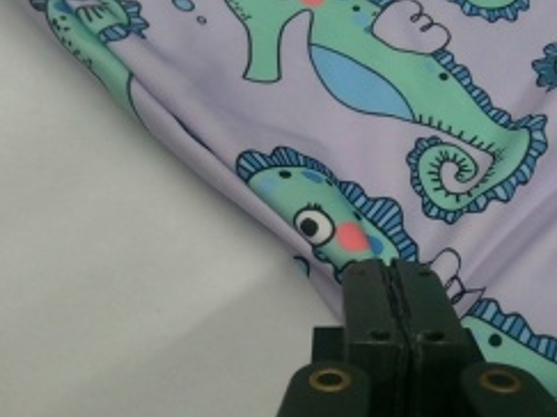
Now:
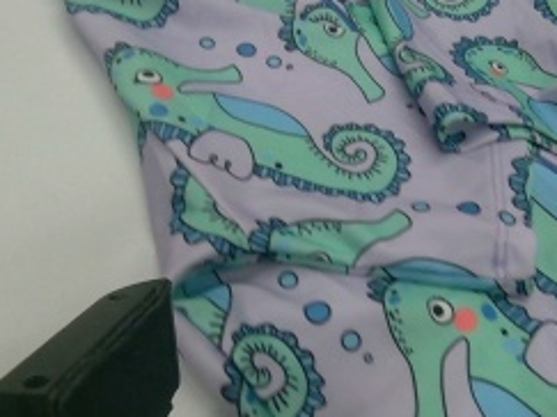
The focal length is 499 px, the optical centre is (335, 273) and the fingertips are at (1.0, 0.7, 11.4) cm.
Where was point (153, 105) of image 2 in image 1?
out of view
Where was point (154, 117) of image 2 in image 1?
out of view
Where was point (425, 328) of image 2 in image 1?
[267, 0]
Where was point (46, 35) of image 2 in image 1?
out of view
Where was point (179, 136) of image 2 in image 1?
out of view
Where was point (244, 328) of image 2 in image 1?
out of view
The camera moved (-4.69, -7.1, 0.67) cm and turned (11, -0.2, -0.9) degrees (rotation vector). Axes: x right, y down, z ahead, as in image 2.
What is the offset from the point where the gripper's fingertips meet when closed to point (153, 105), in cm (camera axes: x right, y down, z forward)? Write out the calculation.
Same point in image 1: out of view, so can't triangulate
Estimated depth: about 17.2 cm
Right of the camera = (x - centre x) * depth / focal length = (153 - 335) * 17.2 / 499 = -6.3 cm
Down from the camera = (y - centre y) * depth / focal length = (105 - 273) * 17.2 / 499 = -5.8 cm
Offset = (right, down, depth) - fingertips = (-6.3, -5.8, 17.2) - (1.0, 0.7, 11.4) = (-7.3, -6.5, 5.8) cm
If I closed now, would that point be between the fingertips? no
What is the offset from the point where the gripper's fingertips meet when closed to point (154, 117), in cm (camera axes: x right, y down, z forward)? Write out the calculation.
Same point in image 1: out of view, so can't triangulate
Estimated depth: about 16.9 cm
Right of the camera = (x - centre x) * depth / focal length = (154 - 335) * 16.9 / 499 = -6.1 cm
Down from the camera = (y - centre y) * depth / focal length = (117 - 273) * 16.9 / 499 = -5.3 cm
Offset = (right, down, depth) - fingertips = (-6.1, -5.3, 16.9) - (1.0, 0.7, 11.4) = (-7.1, -6.0, 5.5) cm
If I closed now, would that point be between the fingertips? no
